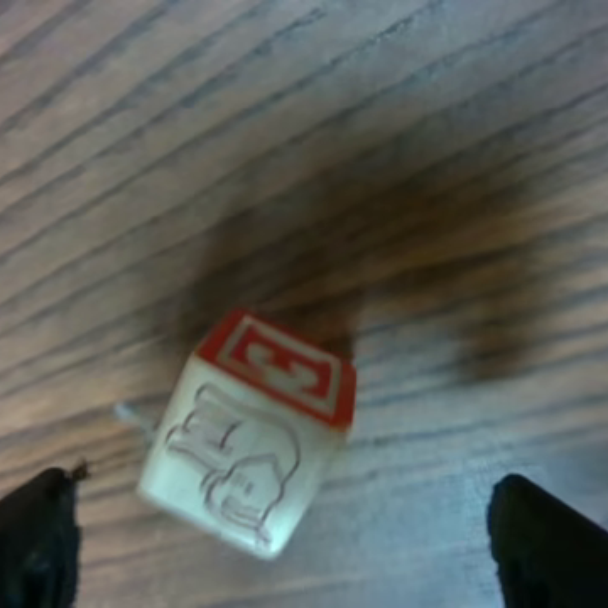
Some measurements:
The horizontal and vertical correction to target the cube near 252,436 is 0.7cm left and 1.2cm up.
